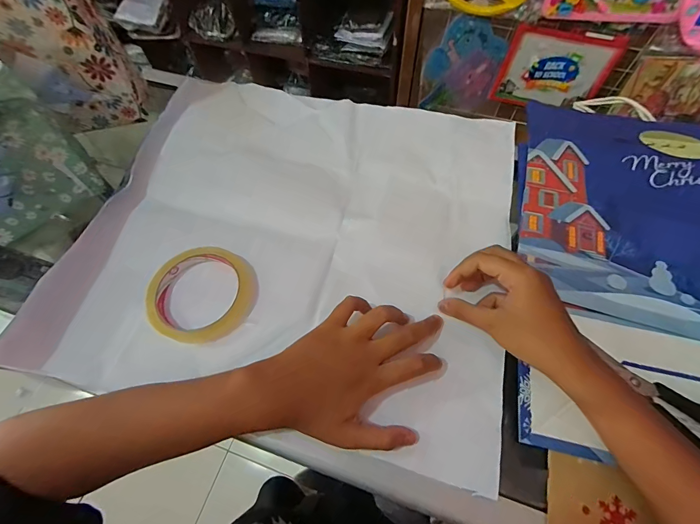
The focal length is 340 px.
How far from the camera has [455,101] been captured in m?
1.183

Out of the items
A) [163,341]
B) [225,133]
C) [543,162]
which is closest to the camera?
[163,341]

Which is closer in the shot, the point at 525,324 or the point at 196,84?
the point at 525,324

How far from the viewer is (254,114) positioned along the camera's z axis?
447 millimetres

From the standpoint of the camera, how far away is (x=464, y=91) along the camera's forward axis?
114.3 cm

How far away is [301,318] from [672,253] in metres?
0.361

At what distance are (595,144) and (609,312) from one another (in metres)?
0.222

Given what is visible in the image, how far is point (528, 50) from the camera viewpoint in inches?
37.99

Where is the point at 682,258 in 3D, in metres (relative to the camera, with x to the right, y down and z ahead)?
(0.319, -0.003, 0.327)

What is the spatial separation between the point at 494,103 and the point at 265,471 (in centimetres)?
124.0

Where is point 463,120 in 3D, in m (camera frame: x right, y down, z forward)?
(0.142, -0.178, 0.428)

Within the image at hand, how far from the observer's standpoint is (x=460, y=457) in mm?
260

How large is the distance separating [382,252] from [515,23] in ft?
3.124

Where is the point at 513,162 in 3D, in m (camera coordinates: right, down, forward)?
(0.188, -0.115, 0.393)

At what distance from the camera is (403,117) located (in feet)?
1.391

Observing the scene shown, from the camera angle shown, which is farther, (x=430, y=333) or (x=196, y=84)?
(x=196, y=84)

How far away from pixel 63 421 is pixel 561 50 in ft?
4.167

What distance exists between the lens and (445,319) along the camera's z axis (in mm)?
310

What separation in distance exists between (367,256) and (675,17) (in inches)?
40.23

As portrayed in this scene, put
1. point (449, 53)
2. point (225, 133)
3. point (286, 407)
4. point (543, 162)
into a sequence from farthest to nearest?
point (449, 53)
point (225, 133)
point (543, 162)
point (286, 407)

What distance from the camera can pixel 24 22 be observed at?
31.8cm

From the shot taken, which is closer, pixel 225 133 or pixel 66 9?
pixel 66 9

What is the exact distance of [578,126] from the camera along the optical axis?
437 mm
